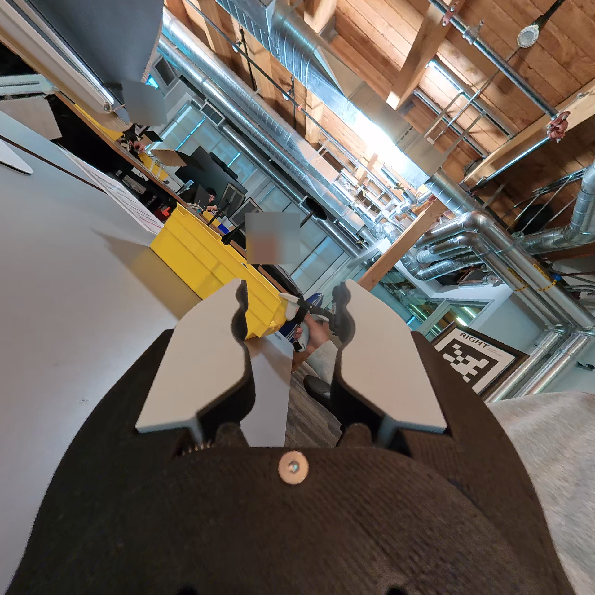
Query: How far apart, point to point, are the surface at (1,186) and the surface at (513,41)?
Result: 3.24 metres
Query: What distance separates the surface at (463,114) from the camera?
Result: 2.66 metres
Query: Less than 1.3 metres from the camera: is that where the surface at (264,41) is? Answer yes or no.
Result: no
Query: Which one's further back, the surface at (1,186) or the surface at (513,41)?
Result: the surface at (513,41)
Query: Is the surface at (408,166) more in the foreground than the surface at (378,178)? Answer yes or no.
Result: yes
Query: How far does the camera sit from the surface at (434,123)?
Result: 2.61 metres
